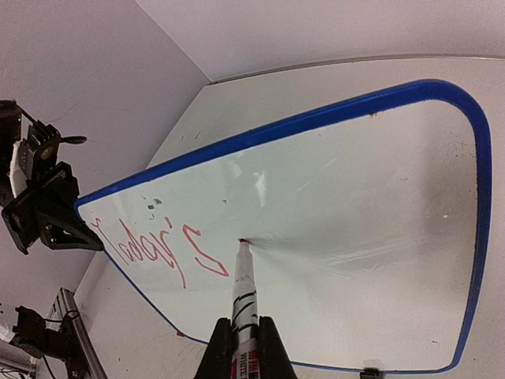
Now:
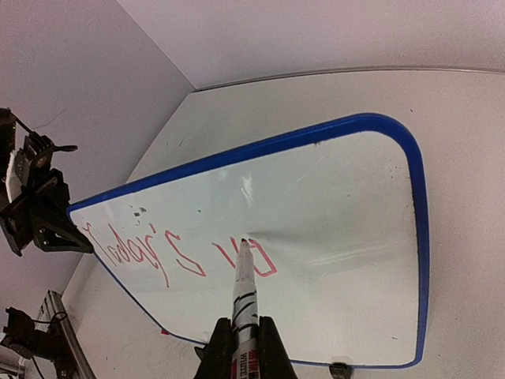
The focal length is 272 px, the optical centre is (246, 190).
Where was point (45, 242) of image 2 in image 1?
[52, 240]
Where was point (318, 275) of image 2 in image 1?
[360, 274]
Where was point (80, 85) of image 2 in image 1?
[91, 79]
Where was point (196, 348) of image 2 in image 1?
hidden
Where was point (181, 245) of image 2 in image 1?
[201, 241]
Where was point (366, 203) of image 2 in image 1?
[425, 188]
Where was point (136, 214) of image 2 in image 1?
[150, 207]
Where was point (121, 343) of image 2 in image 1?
[134, 343]
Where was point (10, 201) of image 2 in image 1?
[15, 196]
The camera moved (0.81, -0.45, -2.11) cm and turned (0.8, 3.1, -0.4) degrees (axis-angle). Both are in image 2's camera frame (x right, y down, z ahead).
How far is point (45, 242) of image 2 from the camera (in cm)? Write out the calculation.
Same point in image 1: (52, 240)
Lens distortion: too large to triangulate
Depth: about 24.7 cm
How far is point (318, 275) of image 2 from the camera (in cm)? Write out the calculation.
Same point in image 1: (360, 274)
Lens distortion: too large to triangulate
Depth: about 13.9 cm
